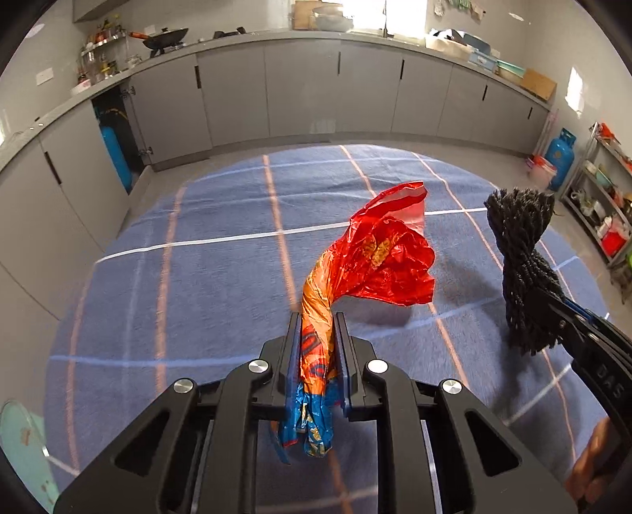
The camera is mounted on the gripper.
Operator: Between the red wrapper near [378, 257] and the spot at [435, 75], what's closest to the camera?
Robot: Closer: the red wrapper near [378, 257]
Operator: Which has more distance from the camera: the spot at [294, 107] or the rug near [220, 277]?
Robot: The spot at [294, 107] is further away.
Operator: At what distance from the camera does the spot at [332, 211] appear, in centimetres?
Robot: The depth is 20.2 centimetres.
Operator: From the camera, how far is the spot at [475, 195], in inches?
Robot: Maybe 8.9 inches.
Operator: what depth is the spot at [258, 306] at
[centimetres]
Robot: It's roughly 14.9 centimetres from the lens.
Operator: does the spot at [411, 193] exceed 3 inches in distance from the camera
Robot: yes
